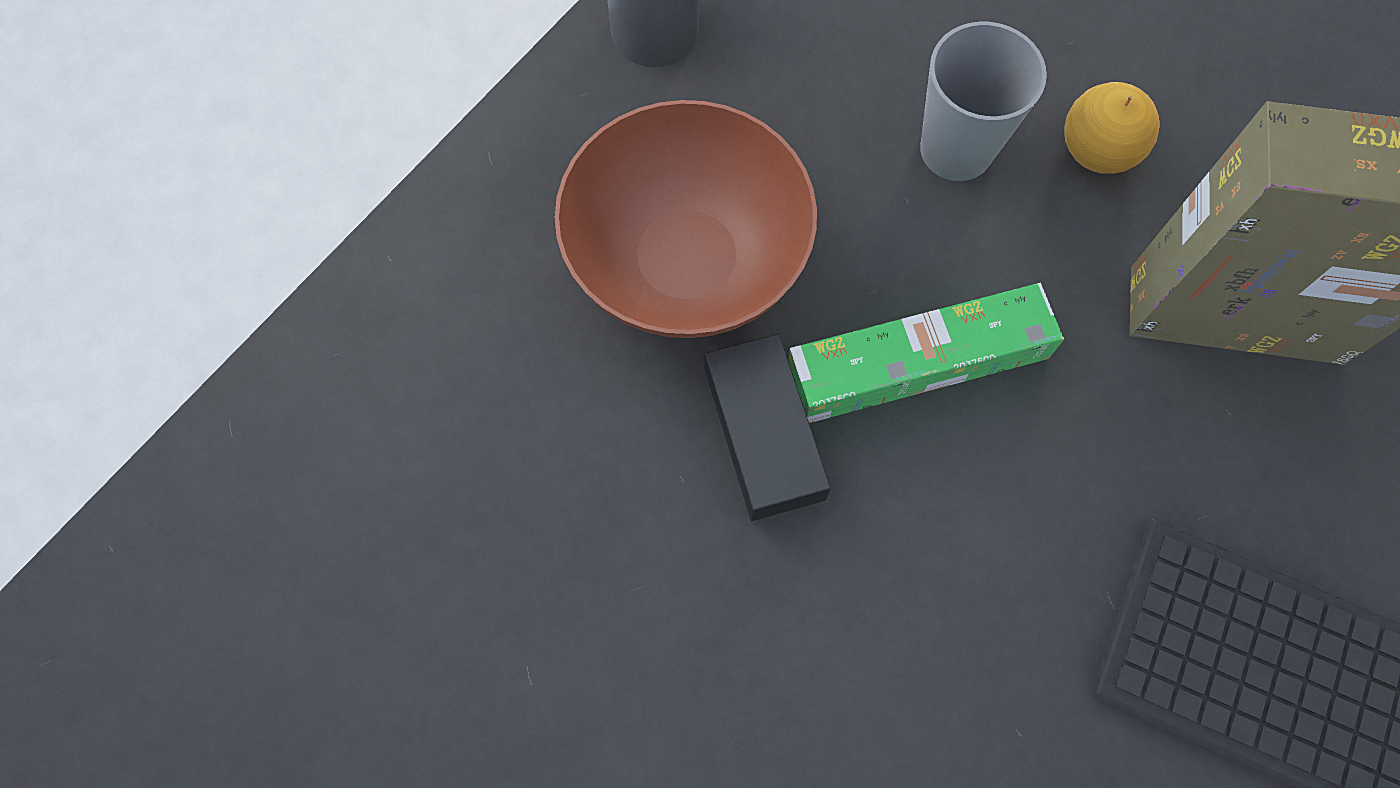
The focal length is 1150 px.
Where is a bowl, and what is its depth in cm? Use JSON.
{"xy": [686, 218], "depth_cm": 88.2}
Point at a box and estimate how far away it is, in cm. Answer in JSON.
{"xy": [924, 352], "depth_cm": 80.8}
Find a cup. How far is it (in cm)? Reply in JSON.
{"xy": [979, 86], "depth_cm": 87.6}
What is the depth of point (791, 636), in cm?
78.1
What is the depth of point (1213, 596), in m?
0.773
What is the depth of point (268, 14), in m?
2.084
